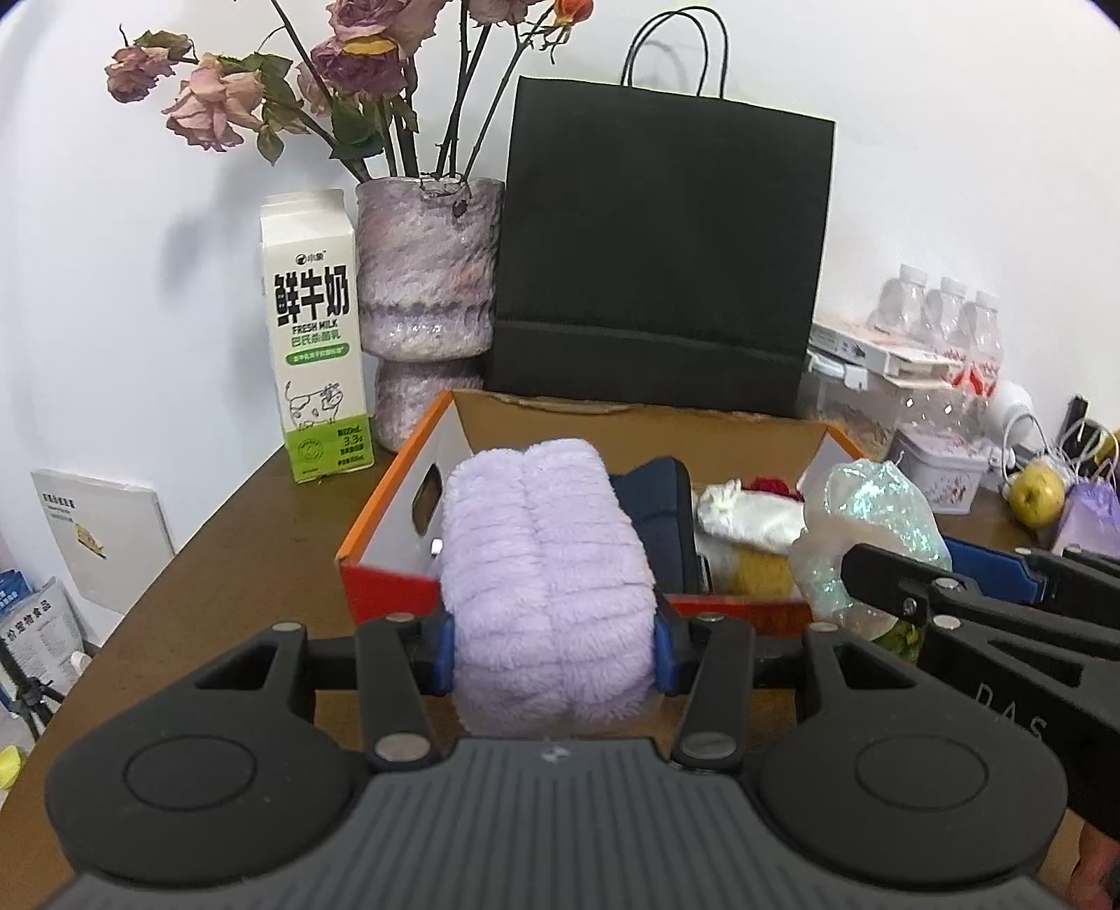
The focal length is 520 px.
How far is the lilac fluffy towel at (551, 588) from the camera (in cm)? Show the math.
Real span ≈ 5.0 cm
Endpoints: (444, 602), (651, 576)
Span in pixels = √((651 - 444)² + (602 - 576)²) = 209 px
Depth = focal length × real span / span in pixels = 520 × 5.0 / 209 = 12.4 cm
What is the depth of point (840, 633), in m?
0.090
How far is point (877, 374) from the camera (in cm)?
36.9
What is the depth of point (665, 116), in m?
0.317
